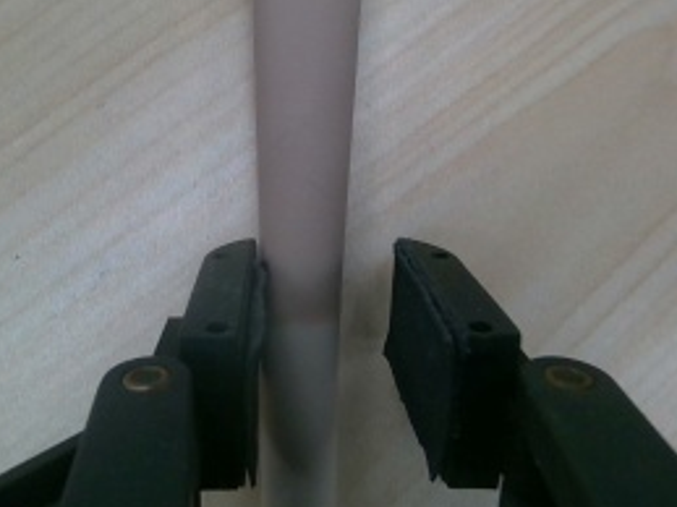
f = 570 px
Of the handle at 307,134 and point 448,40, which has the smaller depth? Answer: The handle at 307,134
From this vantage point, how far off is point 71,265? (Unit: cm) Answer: 10.7 cm
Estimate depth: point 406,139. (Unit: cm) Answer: 12.0 cm
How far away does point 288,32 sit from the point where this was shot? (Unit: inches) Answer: 3.6 in
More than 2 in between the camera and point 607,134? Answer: Yes
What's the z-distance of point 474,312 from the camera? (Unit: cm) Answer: 7.8 cm
